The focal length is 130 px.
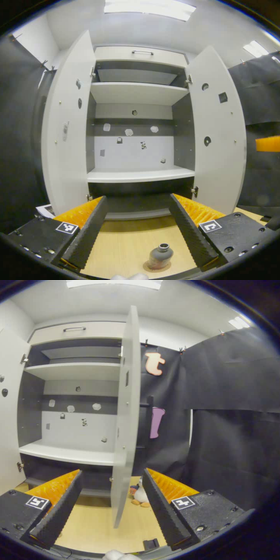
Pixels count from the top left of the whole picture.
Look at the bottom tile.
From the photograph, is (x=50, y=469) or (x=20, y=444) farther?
(x=50, y=469)

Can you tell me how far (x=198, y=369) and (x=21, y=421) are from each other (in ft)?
4.263

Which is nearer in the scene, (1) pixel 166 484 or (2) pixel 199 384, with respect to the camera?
(1) pixel 166 484

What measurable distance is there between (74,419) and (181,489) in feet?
2.325

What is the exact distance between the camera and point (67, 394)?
2.076ft

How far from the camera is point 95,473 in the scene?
0.641 meters

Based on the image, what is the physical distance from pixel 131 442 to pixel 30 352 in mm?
656

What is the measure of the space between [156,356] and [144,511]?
1.370m

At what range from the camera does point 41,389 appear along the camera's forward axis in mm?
544

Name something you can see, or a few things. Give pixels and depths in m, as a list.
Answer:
- small penguin toy (139, 494): 0.595 m

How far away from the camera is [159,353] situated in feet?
3.475

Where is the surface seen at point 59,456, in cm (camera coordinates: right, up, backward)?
(-34.0, -18.1, -43.6)

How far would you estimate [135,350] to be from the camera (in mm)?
210

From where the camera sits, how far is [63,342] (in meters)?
0.392

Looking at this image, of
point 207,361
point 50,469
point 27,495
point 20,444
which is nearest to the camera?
point 27,495

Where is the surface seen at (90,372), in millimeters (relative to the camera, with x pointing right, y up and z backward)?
(-231, 265, -530)

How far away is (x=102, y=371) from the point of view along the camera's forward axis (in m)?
0.522

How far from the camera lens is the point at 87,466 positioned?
0.670 metres
